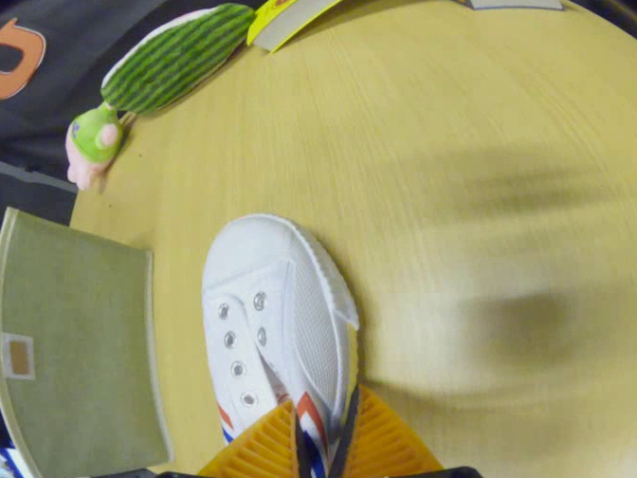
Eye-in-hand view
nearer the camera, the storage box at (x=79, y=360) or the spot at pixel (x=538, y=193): the spot at pixel (x=538, y=193)
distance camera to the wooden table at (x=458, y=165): 7 inches
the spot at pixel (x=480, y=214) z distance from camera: 6 inches
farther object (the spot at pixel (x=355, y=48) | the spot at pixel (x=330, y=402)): the spot at pixel (x=355, y=48)
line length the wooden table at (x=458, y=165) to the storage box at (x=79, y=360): 13 inches
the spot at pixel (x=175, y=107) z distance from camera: 17 inches
